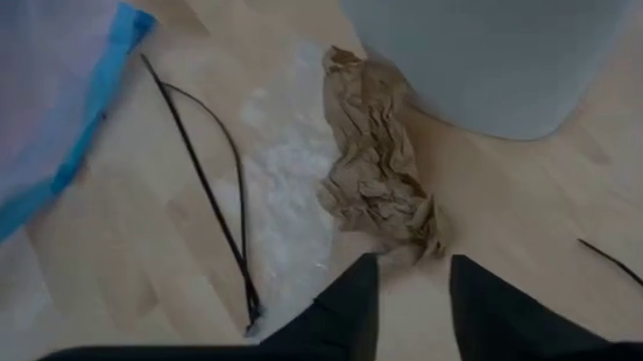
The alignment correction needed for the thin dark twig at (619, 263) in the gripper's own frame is 14.2 centimeters right and 6.0 centimeters down.
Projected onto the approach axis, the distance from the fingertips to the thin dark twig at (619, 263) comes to 11.3 centimeters.
